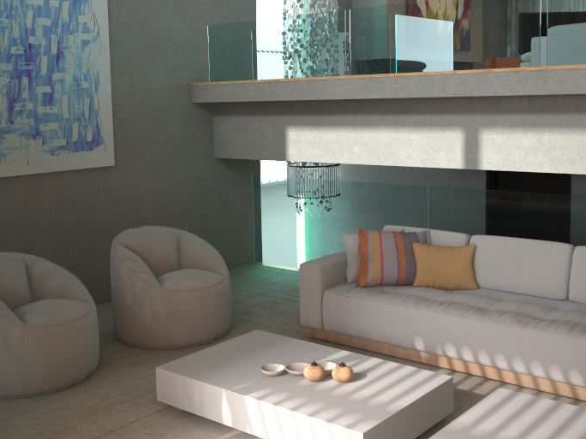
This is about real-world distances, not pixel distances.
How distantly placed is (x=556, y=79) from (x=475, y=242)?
1.29 meters

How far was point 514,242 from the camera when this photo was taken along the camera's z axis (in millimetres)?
5434

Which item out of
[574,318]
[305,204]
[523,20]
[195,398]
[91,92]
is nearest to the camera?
[195,398]

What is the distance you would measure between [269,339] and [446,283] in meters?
1.42

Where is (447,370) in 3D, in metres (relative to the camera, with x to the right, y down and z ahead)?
(1.01, 0.98, 5.06)

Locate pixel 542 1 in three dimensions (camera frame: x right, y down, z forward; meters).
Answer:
(4.17, -3.65, 12.60)

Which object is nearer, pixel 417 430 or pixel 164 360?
pixel 417 430

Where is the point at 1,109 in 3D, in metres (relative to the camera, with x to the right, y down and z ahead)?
(-2.28, -0.86, 5.80)

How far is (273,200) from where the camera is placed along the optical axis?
7991 mm

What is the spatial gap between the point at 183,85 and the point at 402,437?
4.50 meters

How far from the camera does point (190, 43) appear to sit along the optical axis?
289 inches

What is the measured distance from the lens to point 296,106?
22.9 feet

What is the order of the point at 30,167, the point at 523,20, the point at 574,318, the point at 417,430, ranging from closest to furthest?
the point at 417,430, the point at 574,318, the point at 523,20, the point at 30,167

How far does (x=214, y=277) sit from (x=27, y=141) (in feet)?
6.21

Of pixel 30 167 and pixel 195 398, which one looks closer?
pixel 195 398

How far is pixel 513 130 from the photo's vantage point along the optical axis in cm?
574

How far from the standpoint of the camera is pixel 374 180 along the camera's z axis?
8548 mm

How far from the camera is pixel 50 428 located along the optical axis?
167 inches

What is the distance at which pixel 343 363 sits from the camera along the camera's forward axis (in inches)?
165

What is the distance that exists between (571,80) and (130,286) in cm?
340

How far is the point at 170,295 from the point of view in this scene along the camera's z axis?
5454 mm

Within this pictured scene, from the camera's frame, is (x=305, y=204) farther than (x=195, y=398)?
Yes

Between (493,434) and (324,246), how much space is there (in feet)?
13.8
